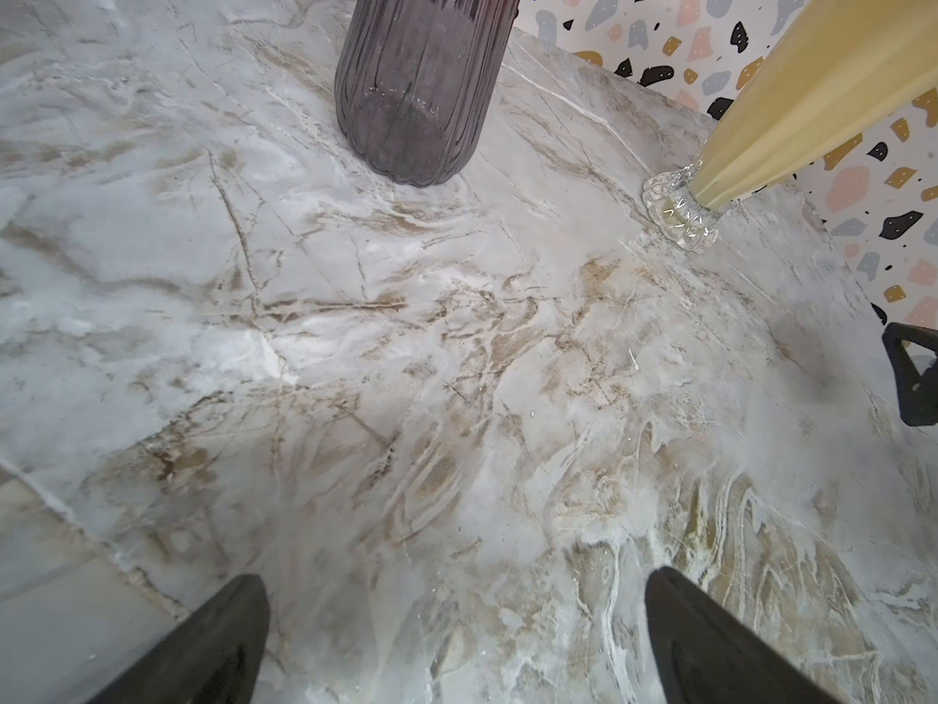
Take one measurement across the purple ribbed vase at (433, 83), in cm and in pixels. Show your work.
Physical span ~ 9.4 cm
Edge pixels: (340, 56), (489, 100)
Span in the image = sqrt((489 - 340)**2 + (100 - 56)**2) = 155 px
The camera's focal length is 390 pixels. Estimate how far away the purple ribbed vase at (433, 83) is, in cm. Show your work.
Depth = focal length * physical span / span in the image = 390 * 9.4 / 155 = 23.7 cm
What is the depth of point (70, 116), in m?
0.203
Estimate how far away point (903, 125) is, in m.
0.557
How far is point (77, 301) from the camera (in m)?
0.172
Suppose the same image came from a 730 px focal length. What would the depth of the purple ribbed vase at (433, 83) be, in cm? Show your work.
Depth = focal length * physical span / span in the image = 730 * 9.4 / 155 = 44.3 cm
